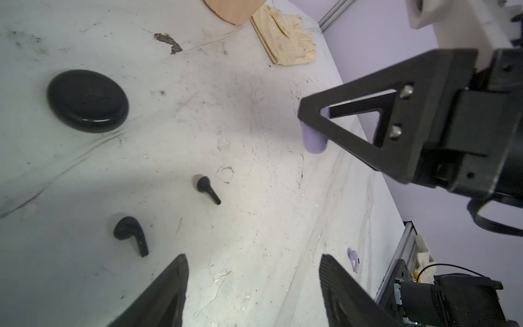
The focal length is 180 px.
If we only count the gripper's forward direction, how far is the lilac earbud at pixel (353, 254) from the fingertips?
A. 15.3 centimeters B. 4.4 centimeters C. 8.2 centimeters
A
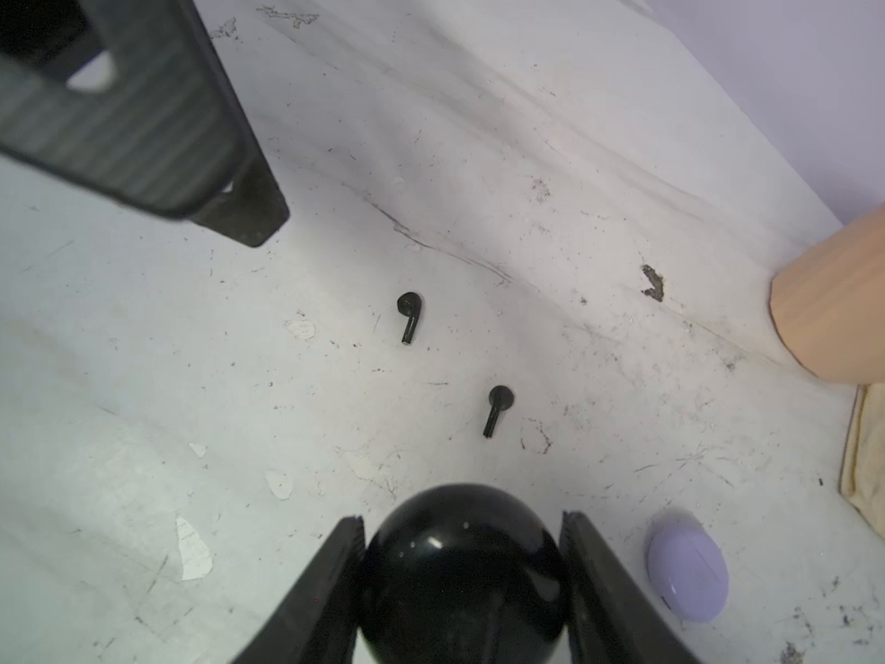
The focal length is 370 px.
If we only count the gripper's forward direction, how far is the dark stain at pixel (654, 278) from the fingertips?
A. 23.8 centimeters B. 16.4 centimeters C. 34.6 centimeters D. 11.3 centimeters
A
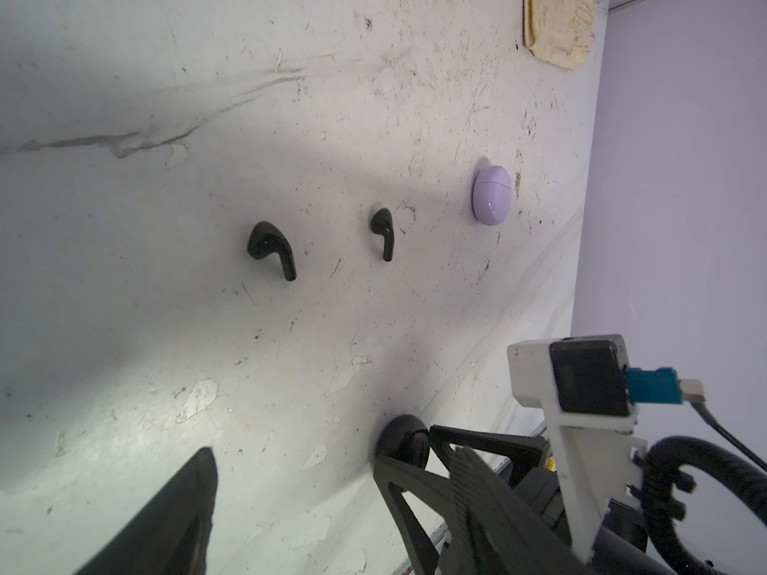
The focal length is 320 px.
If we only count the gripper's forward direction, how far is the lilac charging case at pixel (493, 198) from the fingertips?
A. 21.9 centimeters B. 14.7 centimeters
A
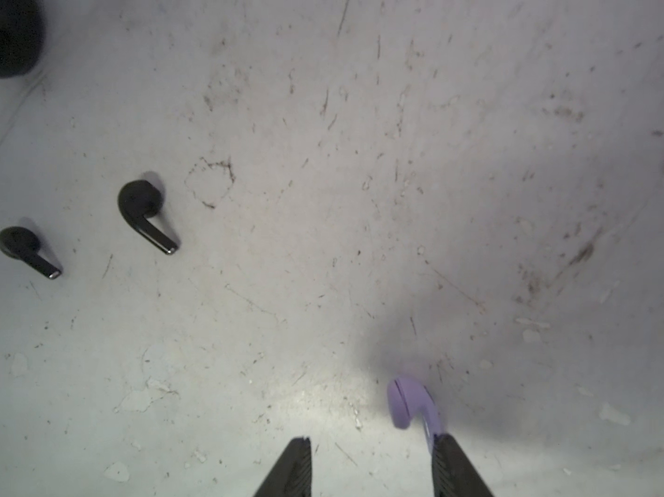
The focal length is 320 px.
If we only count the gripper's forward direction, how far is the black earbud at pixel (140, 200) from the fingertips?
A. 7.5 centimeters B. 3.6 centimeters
A
